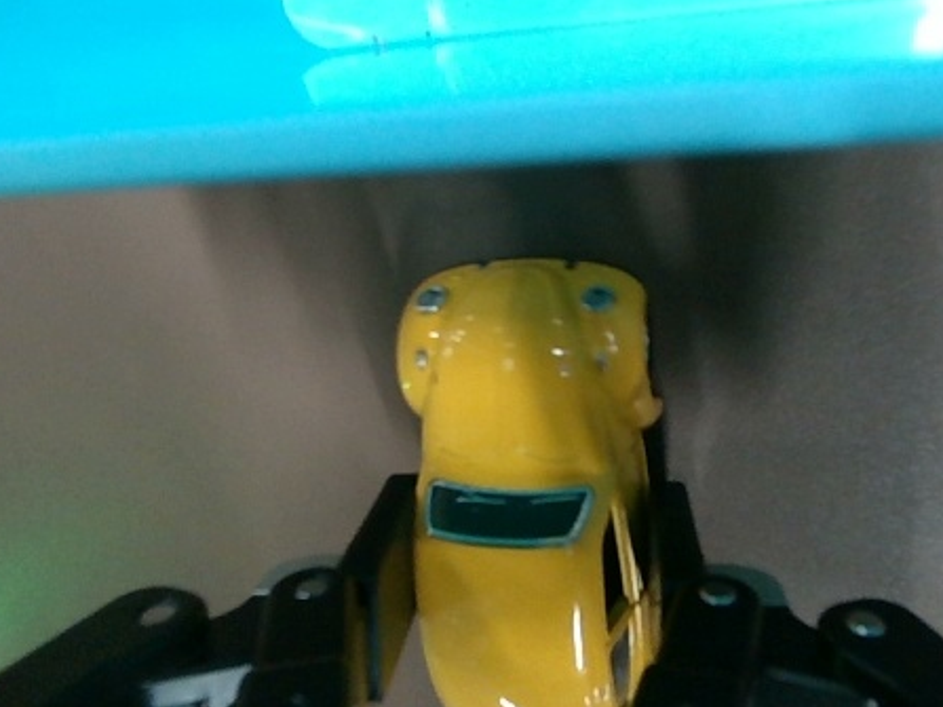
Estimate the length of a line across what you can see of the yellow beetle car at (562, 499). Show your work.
True size: about 4.1 cm
Opposite edges: (417, 511), (649, 493)
Apparent size = sqrt((649 - 417)^2 + (511 - 493)^2) = 233 px
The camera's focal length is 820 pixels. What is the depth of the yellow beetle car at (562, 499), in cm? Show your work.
Depth = focal length * true size / apparent size = 820 * 4.1 / 233 = 14.4 cm
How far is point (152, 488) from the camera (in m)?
0.198
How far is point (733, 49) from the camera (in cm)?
13.3
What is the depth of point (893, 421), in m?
0.153
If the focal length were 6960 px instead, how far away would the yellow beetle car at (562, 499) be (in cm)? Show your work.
Depth = focal length * true size / apparent size = 6960 * 4.1 / 233 = 122.5 cm
